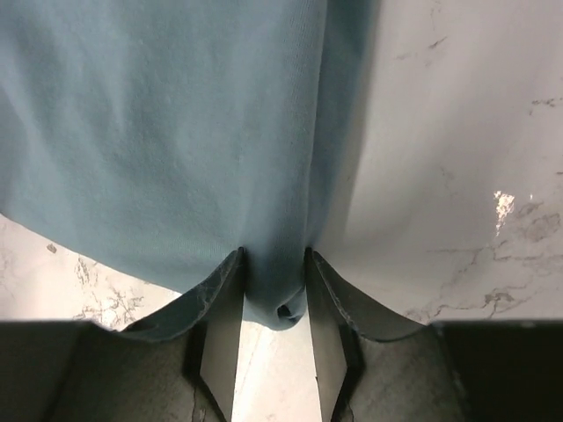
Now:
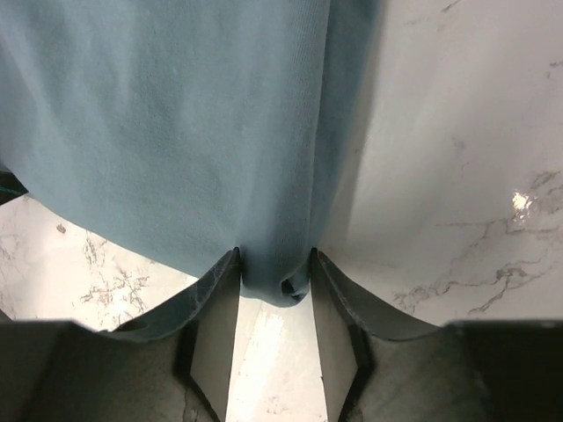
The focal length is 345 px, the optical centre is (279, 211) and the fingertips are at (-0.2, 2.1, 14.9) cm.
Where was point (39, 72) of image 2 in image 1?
[28, 98]
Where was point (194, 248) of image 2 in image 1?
[193, 269]
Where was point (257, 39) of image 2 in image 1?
[248, 70]
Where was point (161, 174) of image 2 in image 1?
[156, 201]
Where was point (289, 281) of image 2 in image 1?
[286, 306]
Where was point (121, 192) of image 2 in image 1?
[116, 219]
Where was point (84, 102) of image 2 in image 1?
[76, 129]
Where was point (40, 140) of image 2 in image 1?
[30, 165]
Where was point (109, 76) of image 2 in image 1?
[102, 103]
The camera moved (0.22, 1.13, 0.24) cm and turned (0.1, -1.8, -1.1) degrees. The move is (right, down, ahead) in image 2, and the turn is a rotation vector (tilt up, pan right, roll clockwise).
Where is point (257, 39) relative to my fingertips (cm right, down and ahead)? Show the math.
Same point in image 1: (248, 70)
Lens distortion: small
Without the rotation = (248, 70) rotated by (-0.1, 1.8, 1.1) degrees = (262, 71)
Disparity in y = 71 − 39 = 32 px
Pixels from centre = 71 − 211 = -140 px
Depth = (focal length × move down − pixels from centre × move ahead) ÷ disparity = (345 × 1.13 − (-140) × 0.24) ÷ 32 = (389.85 − (-33.6)) ÷ 32 = 423.45 ÷ 32 = 13.2 cm
Right of the camera = (x − centre x) × depth ÷ focal length = (257 − 279) × 13.2 ÷ 345 = -0.8 cm
Down from the camera = (y − centre y) × depth ÷ focal length = (39 − 211) × 13.2 ÷ 345 = -6.6 cm
Offset = (right, down, depth) − fingertips = (-0.8, -6.6, 13.2) − (-0.2, 2.1, 14.9) = (-0.6, -8.7, -1.7) cm
Would the fingertips close on that exact spot? no
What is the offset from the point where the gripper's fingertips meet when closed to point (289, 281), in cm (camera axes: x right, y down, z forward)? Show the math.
Same point in image 1: (286, 306)
Lens distortion: small
Without the rotation = (286, 306) rotated by (-0.1, 1.8, 1.1) degrees = (295, 307)
Disparity in y = 307 − 281 = 26 px
Pixels from centre = 307 − 211 = 96 px
Depth = (focal length × move down − pixels from centre × move ahead) ÷ disparity = (345 × 1.13 − 96 × 0.24) ÷ 26 = (389.85 − 23.04) ÷ 26 = 366.81 ÷ 26 = 14.1 cm
Right of the camera = (x − centre x) × depth ÷ focal length = (289 − 279) × 14.1 ÷ 345 = 0.4 cm
Down from the camera = (y − centre y) × depth ÷ focal length = (281 − 211) × 14.1 ÷ 345 = 2.9 cm
Offset = (right, down, depth) − fingertips = (0.4, 2.9, 14.1) − (-0.2, 2.1, 14.9) = (0.6, 0.8, -0.8) cm
Would the fingertips close on that exact spot? yes
